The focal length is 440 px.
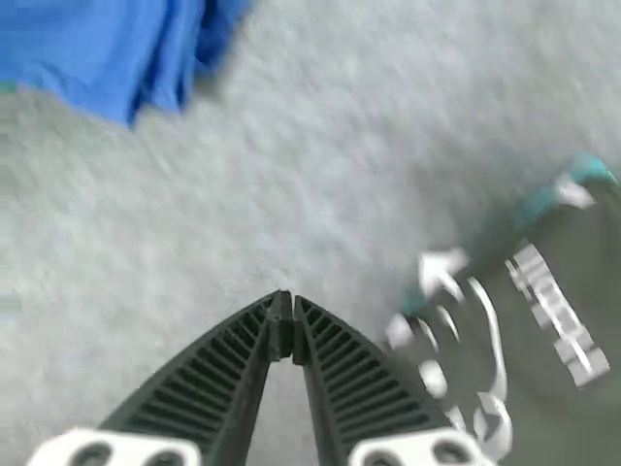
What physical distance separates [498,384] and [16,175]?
0.897ft

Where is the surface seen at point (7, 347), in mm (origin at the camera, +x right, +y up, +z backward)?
(-177, -64, -247)

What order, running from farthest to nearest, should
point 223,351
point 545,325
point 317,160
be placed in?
point 317,160 > point 545,325 > point 223,351

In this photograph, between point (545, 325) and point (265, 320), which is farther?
point (545, 325)

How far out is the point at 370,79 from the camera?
0.25 meters

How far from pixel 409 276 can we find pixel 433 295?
3.3cm

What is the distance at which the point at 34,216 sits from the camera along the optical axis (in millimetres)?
239

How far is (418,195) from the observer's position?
0.26 metres

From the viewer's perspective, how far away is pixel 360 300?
0.27 meters

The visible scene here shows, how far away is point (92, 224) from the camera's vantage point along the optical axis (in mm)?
243

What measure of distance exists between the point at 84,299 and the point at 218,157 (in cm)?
11.0

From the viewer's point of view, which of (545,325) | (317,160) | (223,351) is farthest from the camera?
(317,160)

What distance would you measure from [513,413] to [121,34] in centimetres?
27.8

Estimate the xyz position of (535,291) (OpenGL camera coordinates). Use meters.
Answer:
(0.110, -0.030, -0.226)

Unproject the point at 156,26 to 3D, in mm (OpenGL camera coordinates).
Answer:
(-86, 109, -232)

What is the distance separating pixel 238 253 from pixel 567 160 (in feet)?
0.69

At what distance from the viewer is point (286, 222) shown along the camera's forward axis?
0.26 meters

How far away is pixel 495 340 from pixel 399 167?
109mm

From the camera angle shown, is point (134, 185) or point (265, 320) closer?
point (265, 320)

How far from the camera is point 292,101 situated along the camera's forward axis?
247 mm

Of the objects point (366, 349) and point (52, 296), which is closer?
point (366, 349)

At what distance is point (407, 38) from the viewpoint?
25.0cm

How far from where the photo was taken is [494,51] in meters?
0.26
